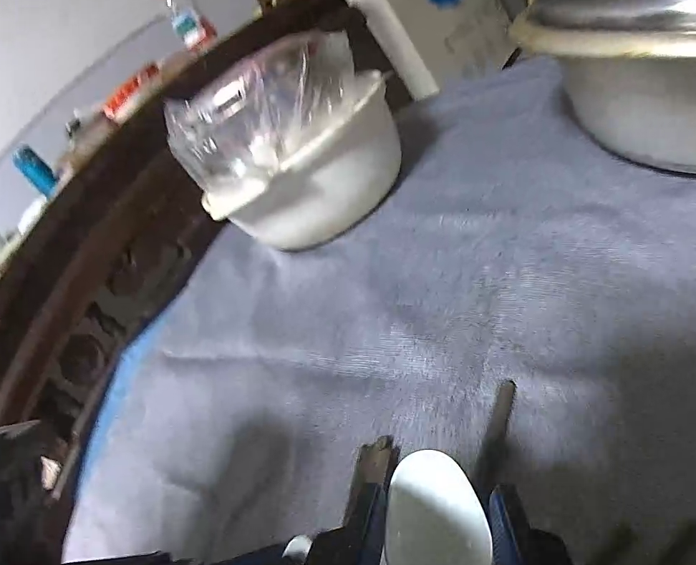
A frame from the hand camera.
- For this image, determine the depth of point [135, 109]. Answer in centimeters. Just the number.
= 45.9
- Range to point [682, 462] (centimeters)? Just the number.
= 11.2
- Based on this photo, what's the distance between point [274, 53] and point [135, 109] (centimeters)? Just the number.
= 26.7
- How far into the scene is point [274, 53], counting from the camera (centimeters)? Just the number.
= 28.9
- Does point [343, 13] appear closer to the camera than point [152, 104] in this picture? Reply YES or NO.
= NO
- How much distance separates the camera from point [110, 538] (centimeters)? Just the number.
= 28.7
